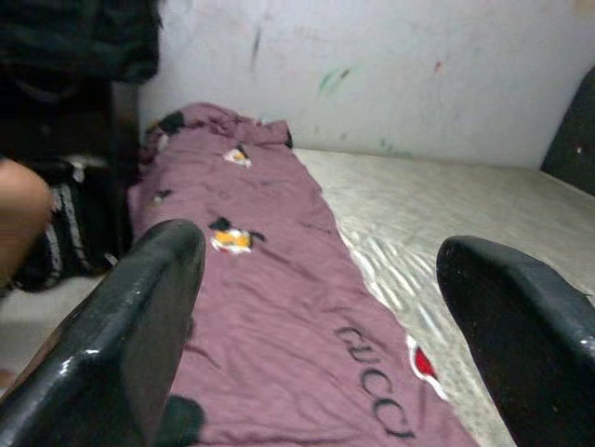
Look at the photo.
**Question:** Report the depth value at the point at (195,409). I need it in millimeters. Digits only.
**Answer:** 449

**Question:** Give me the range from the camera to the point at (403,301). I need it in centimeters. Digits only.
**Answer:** 73.7

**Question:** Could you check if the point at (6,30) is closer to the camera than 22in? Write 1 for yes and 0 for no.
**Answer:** 0

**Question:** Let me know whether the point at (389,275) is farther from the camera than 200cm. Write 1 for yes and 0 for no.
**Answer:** 0

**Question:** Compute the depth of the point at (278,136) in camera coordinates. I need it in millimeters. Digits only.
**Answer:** 1355

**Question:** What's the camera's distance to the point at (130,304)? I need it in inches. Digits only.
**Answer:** 2.5

